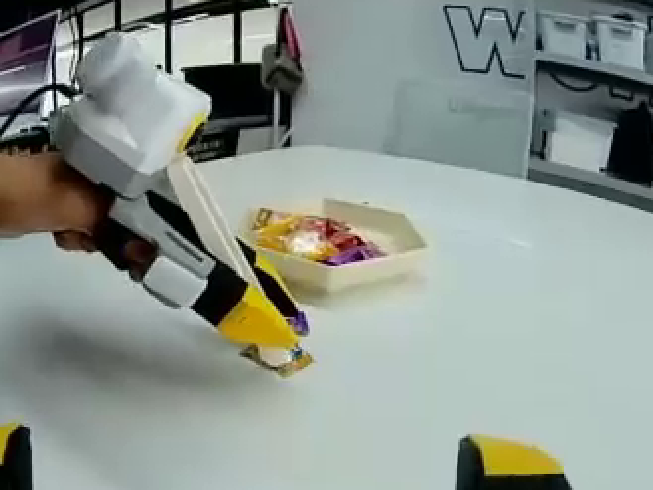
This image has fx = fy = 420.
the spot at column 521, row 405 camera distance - 24.2 centimeters
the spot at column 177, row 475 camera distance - 17.4 centimeters
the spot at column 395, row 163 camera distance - 109.6 centimeters
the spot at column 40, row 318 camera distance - 28.3 centimeters
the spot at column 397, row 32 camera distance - 247.8 centimeters
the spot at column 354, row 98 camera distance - 271.0 centimeters
